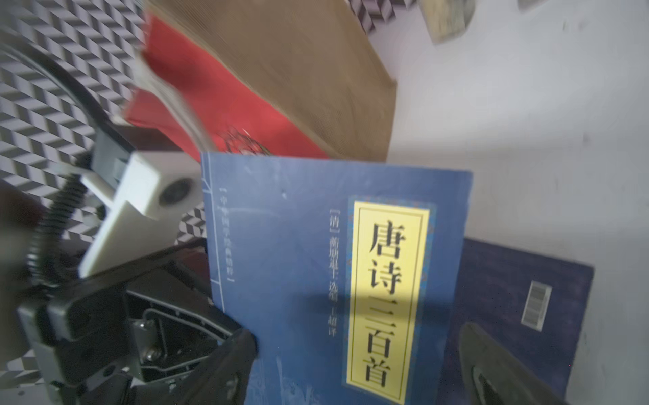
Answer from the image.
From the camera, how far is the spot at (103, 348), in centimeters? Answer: roughly 11.7 cm
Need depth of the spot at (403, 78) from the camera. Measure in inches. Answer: roughly 13.3 in
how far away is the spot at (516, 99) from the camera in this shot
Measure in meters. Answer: roughly 0.218 m
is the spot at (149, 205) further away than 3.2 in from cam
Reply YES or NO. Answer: YES
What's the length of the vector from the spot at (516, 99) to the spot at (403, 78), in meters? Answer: roughly 0.163 m
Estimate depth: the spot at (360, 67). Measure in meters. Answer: roughly 0.271 m
